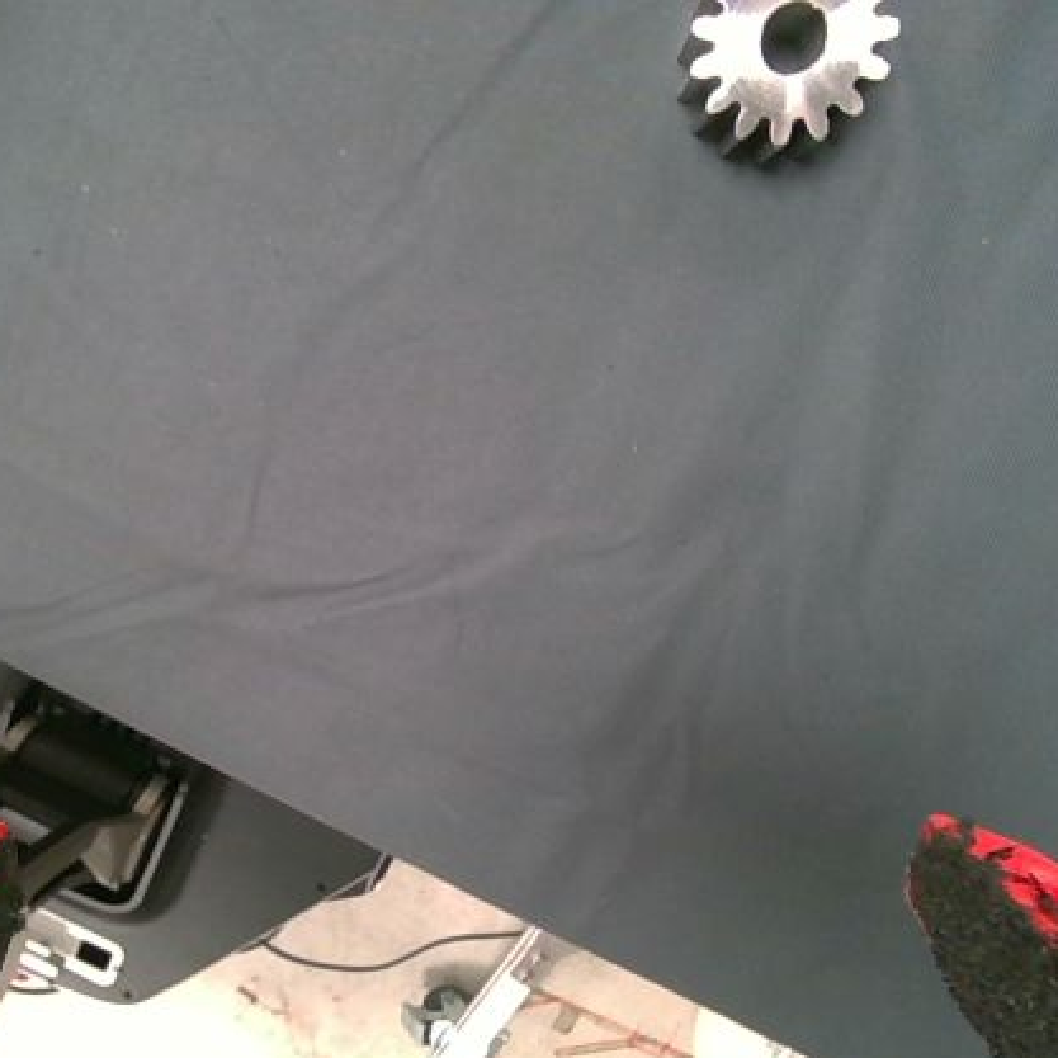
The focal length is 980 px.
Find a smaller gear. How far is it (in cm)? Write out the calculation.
Location: (770, 64)
Edges: (688, 79), (881, 79)
Apparent span = 881 - 688 = 193 px
Actual span ≈ 4.9 cm
Distance from the camera = focal length · actual span / apparent span = 980 · 4.9 / 193 = 24.9 cm
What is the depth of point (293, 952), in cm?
131.8
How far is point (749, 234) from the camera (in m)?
0.287
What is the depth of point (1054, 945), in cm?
7.9
